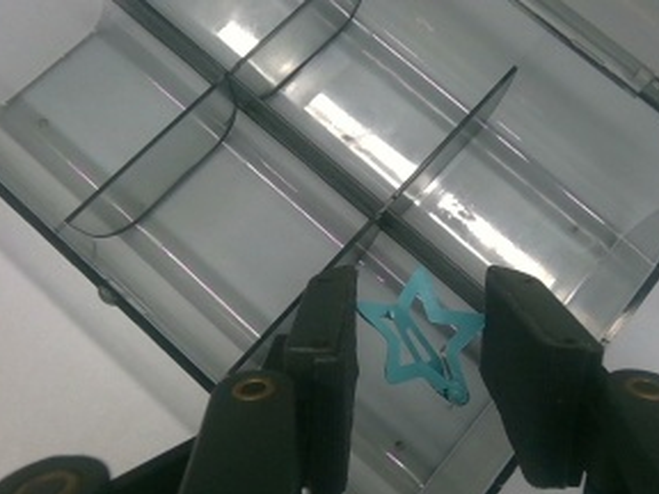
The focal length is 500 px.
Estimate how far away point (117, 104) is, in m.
0.161
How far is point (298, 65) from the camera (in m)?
0.162
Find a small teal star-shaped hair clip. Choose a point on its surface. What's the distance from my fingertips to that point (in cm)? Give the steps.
Where the fingertips would meet: pixel (407, 303), depth ≈ 11.2 cm
Small teal star-shaped hair clip: pixel (438, 367), depth ≈ 8.7 cm
Forward = object depth - fingertip depth = 8.7 - 11.2 = -2.5 cm
Right of the fingertips ≈ 0.3 cm
Down from the fingertips ≈ 1.0 cm
Total distance = √(forward² + right² + down²) = √((-2.5)² + 0.3² + 1.0²) = 2.7 cm
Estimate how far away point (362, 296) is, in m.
0.153
